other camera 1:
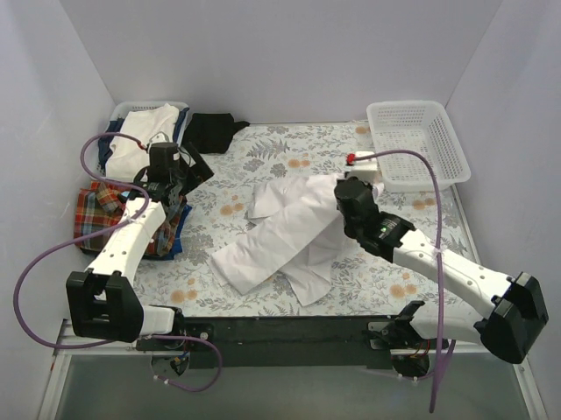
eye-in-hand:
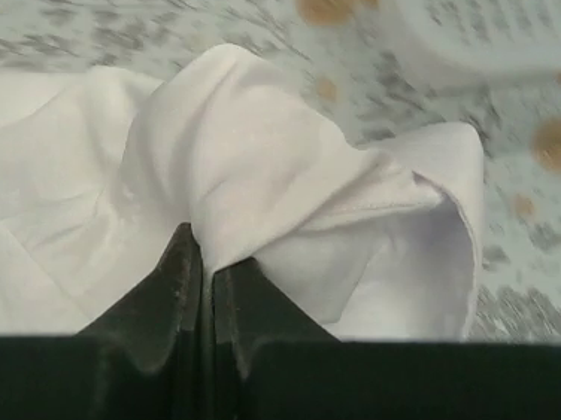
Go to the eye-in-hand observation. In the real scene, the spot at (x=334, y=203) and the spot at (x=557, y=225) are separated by 29.1 cm, point to point.
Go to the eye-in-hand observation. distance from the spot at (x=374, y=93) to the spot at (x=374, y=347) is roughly 36.9 cm
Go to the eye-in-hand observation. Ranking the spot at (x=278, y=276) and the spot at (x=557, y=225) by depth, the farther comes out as the spot at (x=557, y=225).
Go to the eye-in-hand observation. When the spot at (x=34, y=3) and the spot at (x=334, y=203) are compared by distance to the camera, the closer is the spot at (x=334, y=203).
